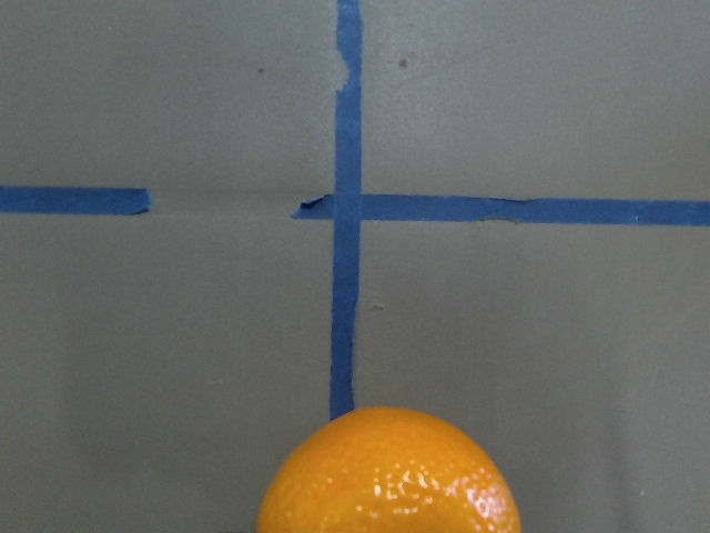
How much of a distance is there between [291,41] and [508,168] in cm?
9.8

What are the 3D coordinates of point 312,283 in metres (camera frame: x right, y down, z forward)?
(-0.016, 0.007, 0.190)

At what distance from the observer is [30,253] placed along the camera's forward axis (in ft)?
0.61

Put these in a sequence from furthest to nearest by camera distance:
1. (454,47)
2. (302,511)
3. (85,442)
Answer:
1. (454,47)
2. (85,442)
3. (302,511)

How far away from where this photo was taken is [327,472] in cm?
13.7

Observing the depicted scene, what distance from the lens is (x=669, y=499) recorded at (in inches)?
7.44

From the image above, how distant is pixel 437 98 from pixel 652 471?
0.16 metres

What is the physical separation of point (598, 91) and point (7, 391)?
9.77 inches

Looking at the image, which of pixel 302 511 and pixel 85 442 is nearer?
pixel 302 511

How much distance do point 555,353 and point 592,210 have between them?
0.06 metres

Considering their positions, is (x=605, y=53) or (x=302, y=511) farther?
(x=605, y=53)

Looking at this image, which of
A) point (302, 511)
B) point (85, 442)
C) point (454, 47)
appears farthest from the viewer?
point (454, 47)

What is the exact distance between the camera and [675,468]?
7.49 inches

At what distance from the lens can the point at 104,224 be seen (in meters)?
0.19

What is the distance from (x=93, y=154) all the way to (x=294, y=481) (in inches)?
5.41

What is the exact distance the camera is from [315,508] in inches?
5.21

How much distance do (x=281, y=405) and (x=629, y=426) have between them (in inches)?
5.09

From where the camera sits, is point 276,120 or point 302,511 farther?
point 276,120

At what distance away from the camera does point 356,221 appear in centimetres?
19.3

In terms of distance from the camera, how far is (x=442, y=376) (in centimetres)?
18.9

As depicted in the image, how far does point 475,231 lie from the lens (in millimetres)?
195

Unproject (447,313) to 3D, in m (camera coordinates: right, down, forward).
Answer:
(0.034, 0.018, 0.191)

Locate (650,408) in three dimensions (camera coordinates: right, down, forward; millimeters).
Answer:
(110, 54, 192)
